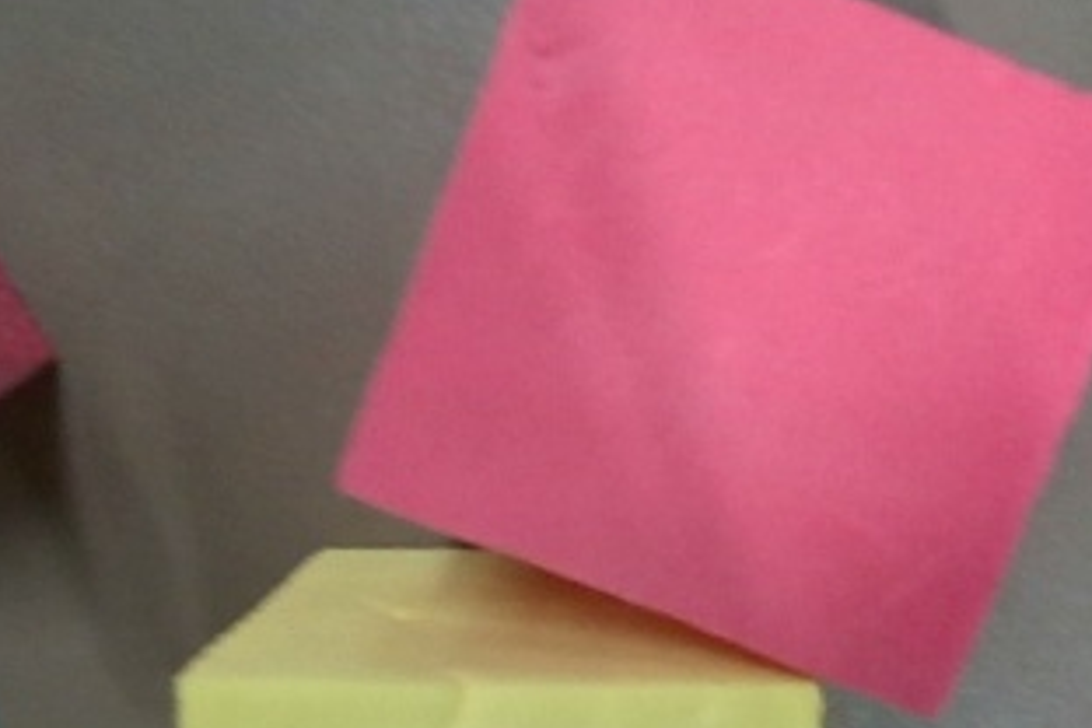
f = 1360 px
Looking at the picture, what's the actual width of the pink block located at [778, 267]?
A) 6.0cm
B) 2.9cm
A
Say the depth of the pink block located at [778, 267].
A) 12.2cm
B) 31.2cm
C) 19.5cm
A
